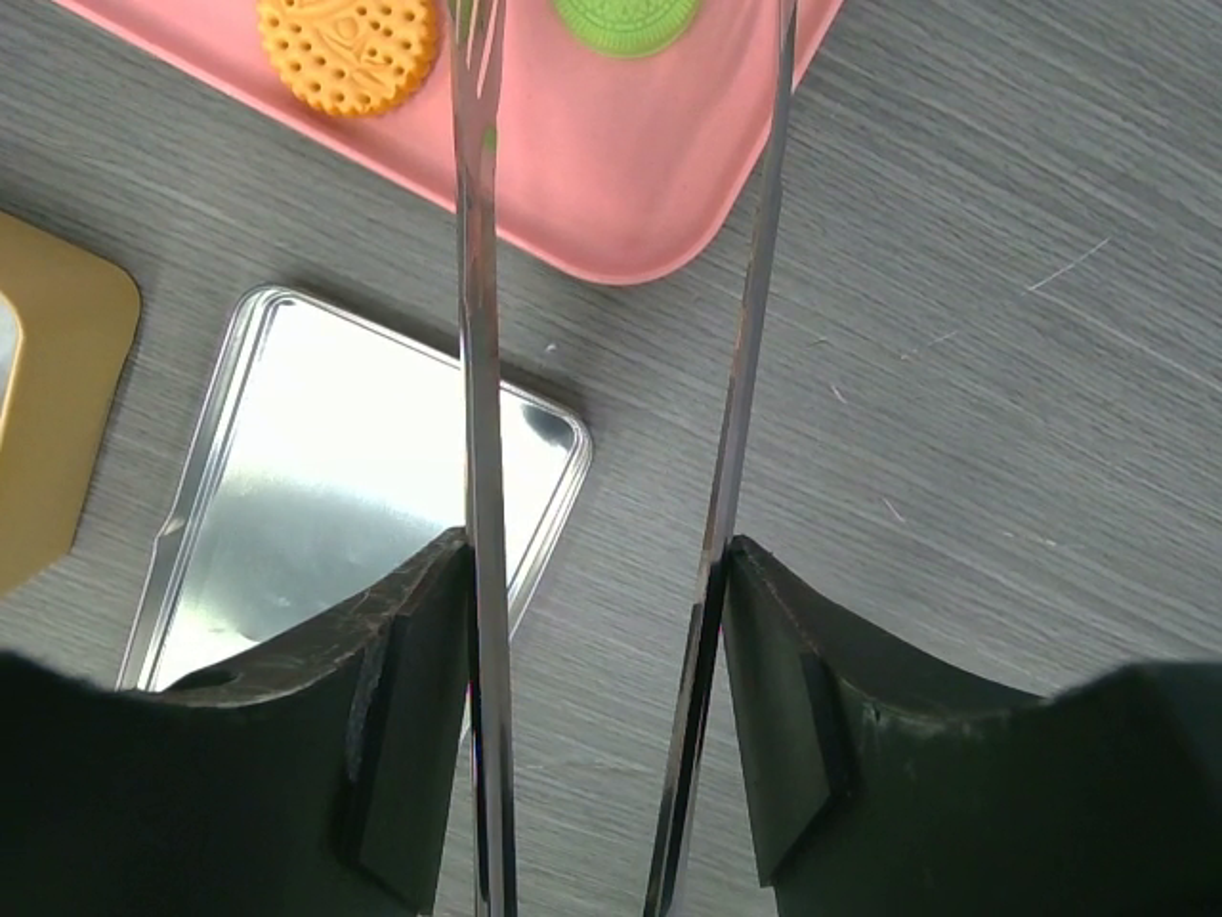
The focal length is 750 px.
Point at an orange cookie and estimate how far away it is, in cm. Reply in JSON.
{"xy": [350, 58], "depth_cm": 20.2}
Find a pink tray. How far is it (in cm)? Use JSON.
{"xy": [625, 161], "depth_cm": 22.1}
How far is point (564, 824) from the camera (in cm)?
30.2
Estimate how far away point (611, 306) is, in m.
0.237
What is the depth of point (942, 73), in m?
0.216
